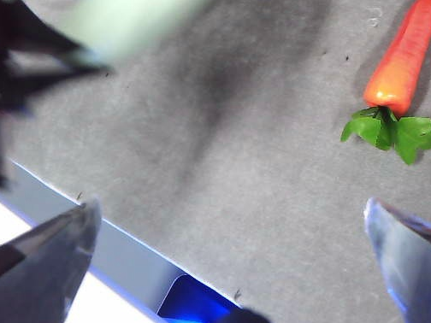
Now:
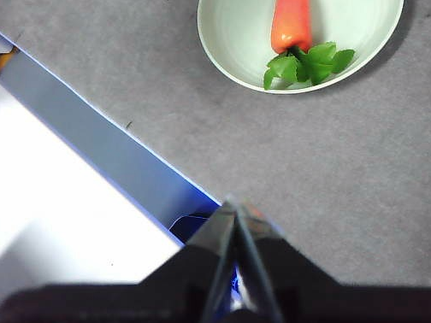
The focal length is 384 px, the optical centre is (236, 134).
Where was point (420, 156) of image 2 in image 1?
[333, 181]
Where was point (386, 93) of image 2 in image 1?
[298, 127]
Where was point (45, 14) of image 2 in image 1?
hidden
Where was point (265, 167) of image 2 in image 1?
[202, 215]
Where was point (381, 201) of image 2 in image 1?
[306, 228]
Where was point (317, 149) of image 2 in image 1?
[245, 190]
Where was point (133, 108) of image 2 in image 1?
[82, 179]
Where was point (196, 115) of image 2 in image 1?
[137, 176]
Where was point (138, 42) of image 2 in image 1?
[83, 118]
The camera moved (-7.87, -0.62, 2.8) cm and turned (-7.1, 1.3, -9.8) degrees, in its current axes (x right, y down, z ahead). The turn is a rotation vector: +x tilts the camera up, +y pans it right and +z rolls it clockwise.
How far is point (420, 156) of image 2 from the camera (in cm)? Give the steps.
In image 1: (333, 181)
Lens distortion: small
With the camera's turn undone = (333, 181) rotated by (7.1, -1.3, 9.8) degrees = (318, 148)
Disparity in x = 318 - 420 = -102 px
Pixels from centre = 318 - 236 = 82 px
Depth = (focal length * move right - pixels from centre * move ahead) / disparity = (384 * (-7.87) - 82 * 2.8) / (-102) = (-3022.08 - 229.6) / (-102) = -3251.68 / (-102) = 31.9 cm
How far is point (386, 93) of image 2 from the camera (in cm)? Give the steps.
In image 1: (298, 127)
Lens distortion: small
With the camera's turn undone = (298, 127) rotated by (7.1, -1.3, 9.8) degrees = (294, 89)
Disparity in x = 294 - 386 = -92 px
Pixels from centre = 294 - 236 = 58 px
Depth = (focal length * move right - pixels from centre * move ahead) / disparity = (384 * (-7.87) - 58 * 2.8) / (-92) = (-3022.08 - 162.4) / (-92) = -3184.48 / (-92) = 34.6 cm
